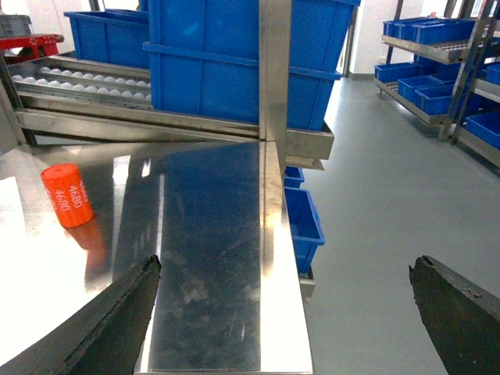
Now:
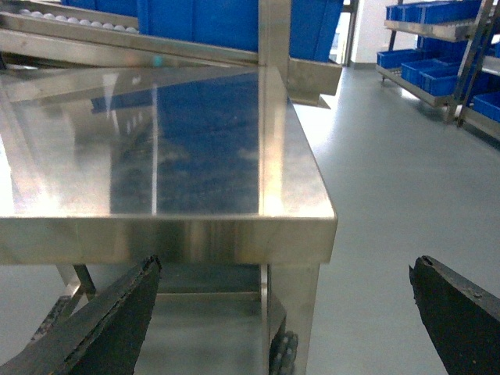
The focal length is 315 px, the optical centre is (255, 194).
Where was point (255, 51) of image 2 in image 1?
[256, 124]
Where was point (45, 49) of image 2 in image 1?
[70, 127]
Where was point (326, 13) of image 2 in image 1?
[319, 91]
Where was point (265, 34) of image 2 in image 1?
[265, 115]
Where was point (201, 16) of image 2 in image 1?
[207, 92]
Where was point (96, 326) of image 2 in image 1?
on the gripper
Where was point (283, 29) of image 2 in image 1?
[281, 111]
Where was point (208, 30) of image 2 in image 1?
[213, 104]
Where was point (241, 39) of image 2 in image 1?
[243, 111]
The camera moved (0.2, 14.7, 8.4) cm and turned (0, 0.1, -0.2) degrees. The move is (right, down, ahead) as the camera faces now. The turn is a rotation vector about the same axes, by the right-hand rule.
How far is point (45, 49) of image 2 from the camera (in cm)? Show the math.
Same point in image 1: (70, 127)
Lens distortion: small
With the camera's turn undone = (70, 127) rotated by (0, -0.1, 0.2) degrees = (69, 126)
Shift in y = 126 − 49 = 77 px
Pixels from centre = 126 − 194 = -68 px
Depth = (focal length × move down − pixels from centre × move ahead) ÷ shift = (315 × 14.7 − (-68) × 8.4) ÷ 77 = (4630.5 − (-571.2)) ÷ 77 = 5201.7 ÷ 77 = 67.6 cm
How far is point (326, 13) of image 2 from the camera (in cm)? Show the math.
Same point in image 1: (319, 91)
Lens distortion: small
With the camera's turn undone = (319, 91) rotated by (0, -0.1, 0.2) degrees = (319, 91)
Shift in y = 91 − 13 = 78 px
Pixels from centre = 91 − 194 = -103 px
Depth = (focal length × move down − pixels from centre × move ahead) ÷ shift = (315 × 14.7 − (-103) × 8.4) ÷ 78 = (4630.5 − (-865.2)) ÷ 78 = 5495.7 ÷ 78 = 70.5 cm
